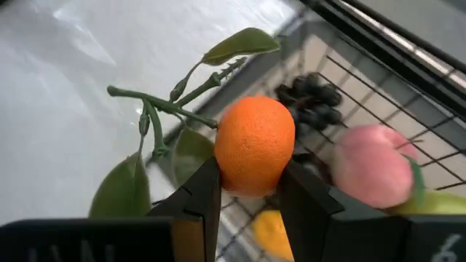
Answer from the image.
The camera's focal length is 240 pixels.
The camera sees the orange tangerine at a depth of 0.09 m.
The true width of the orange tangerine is 0.03 m.
